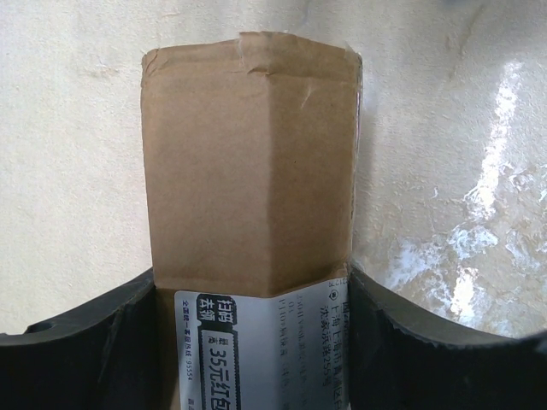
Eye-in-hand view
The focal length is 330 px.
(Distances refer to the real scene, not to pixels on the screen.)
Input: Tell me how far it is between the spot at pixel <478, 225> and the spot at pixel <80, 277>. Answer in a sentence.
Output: A straight line from the spot at pixel <478, 225> to the spot at pixel <80, 277> would be 249 millimetres long.
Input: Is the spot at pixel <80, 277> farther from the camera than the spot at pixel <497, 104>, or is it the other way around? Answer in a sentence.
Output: Between the spot at pixel <80, 277> and the spot at pixel <497, 104>, the one lying at greater depth is the spot at pixel <80, 277>.
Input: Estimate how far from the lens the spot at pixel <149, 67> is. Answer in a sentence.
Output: The spot at pixel <149, 67> lies at roughly 99 millimetres from the camera.
